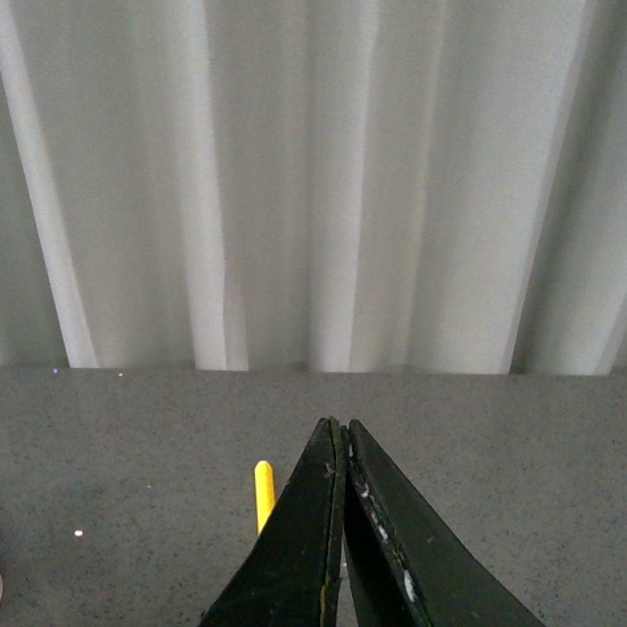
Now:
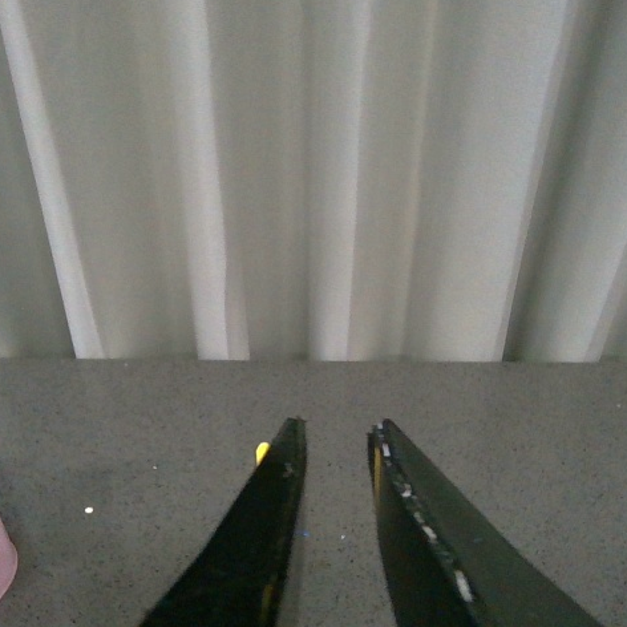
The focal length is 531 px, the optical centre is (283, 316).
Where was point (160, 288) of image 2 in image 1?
[156, 296]
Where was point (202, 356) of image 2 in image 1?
[200, 366]
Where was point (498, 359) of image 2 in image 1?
[506, 371]
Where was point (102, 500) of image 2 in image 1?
[93, 521]
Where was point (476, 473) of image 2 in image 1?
[484, 495]
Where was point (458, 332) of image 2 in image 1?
[465, 343]
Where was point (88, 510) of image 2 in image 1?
[78, 533]
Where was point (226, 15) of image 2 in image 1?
[226, 13]
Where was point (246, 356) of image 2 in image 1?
[245, 367]
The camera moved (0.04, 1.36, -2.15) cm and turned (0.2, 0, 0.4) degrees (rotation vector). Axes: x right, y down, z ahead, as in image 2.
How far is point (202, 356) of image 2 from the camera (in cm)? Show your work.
In image 1: (200, 366)
Lens distortion: small
Corrected for the turn = (200, 366) rotated by (-0.2, 0, -0.4) degrees = (200, 368)
Disparity in y = 368 - 356 = 12 px
Pixels from centre = 368 - 316 = 52 px
Depth = (focal length * move down - pixels from centre * move ahead) / disparity = (531 * 1.36 - 52 * (-2.15)) / 12 = (722.16 - (-111.8)) / 12 = 833.96 / 12 = 69.5 cm
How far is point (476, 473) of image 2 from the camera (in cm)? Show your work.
In image 1: (484, 495)
Lens distortion: small
Corrected for the turn = (484, 495) rotated by (-0.2, 0, -0.4) degrees = (485, 496)
Disparity in y = 496 - 473 = 23 px
Pixels from centre = 496 - 316 = 180 px
Depth = (focal length * move down - pixels from centre * move ahead) / disparity = (531 * 1.36 - 180 * (-2.15)) / 23 = (722.16 - (-387)) / 23 = 1109.16 / 23 = 48.2 cm
